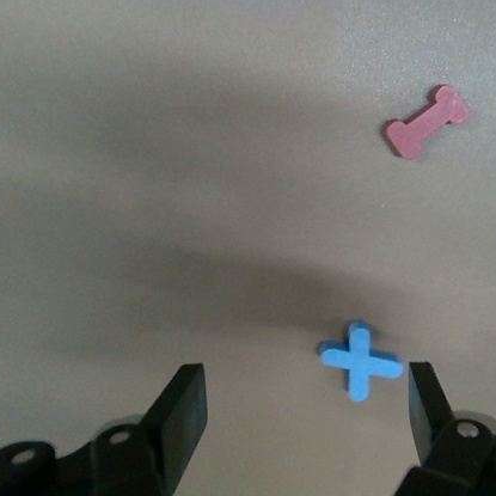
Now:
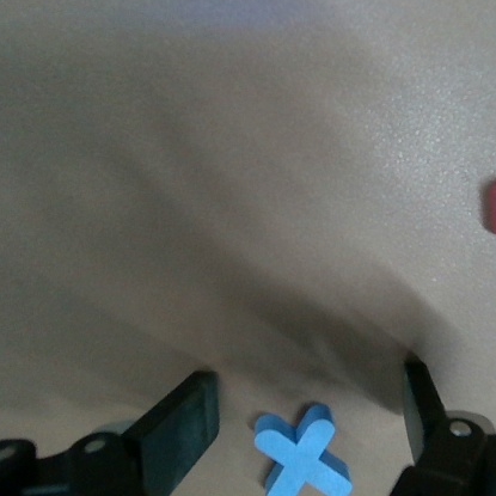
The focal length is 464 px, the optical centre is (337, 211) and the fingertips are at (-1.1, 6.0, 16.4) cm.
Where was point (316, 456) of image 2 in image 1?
[366, 354]
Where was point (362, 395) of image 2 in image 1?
[378, 303]
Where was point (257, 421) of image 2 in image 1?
[320, 348]
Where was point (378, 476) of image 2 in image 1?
[418, 352]
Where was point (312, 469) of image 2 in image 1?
[369, 364]
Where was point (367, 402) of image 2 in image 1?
[384, 307]
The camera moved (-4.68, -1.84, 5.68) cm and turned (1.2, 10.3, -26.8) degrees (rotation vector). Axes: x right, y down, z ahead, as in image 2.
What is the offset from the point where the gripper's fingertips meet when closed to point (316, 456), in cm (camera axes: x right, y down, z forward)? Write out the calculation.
In image 1: (366, 354)
Lens distortion: small
Without the rotation = (366, 354) rotated by (-1.2, -10.3, 26.8) degrees = (213, 345)
Disparity in y = 345 - 456 = -111 px
Pixels from centre = 345 - 211 = 134 px
Depth = (focal length * move down - pixels from centre * move ahead) / disparity = (464 * (-1.84) - 134 * 5.68) / (-111) = (-853.76 - 761.12) / (-111) = -1614.88 / (-111) = 14.5 cm
Right of the camera = (x - centre x) * depth / focal length = (316 - 337) * 14.5 / 464 = -0.7 cm
Down from the camera = (y - centre y) * depth / focal length = (456 - 211) * 14.5 / 464 = 7.7 cm
From the fingertips = (right, down, depth) - fingertips = (-0.7, 7.7, 14.5) - (-1.1, 6.0, 16.4) = (0.4, 1.7, -1.9) cm
Between the fingers? maybe
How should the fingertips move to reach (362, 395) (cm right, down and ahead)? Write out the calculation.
In image 1: (378, 303)
Lens distortion: small
Without the rotation = (378, 303) rotated by (-1.2, -10.3, 26.8) degrees = (249, 303)
Disparity in x = 249 - 362 = -113 px
Pixels from centre = 249 - 337 = -88 px
Depth = (focal length * move right - pixels from centre * move ahead) / disparity = (464 * (-4.68) - (-88) * 5.68) / (-113) = (-2171.52 - (-499.84)) / (-113) = -1671.68 / (-113) = 14.8 cm
Right of the camera = (x - centre x) * depth / focal length = (362 - 337) * 14.8 / 464 = 0.8 cm
Down from the camera = (y - centre y) * depth / focal length = (395 - 211) * 14.8 / 464 = 5.9 cm
From the fingertips = (right, down, depth) - fingertips = (0.8, 5.9, 14.8) - (-1.1, 6.0, 16.4) = (1.9, -0.1, -1.6) cm
Between the fingers? yes
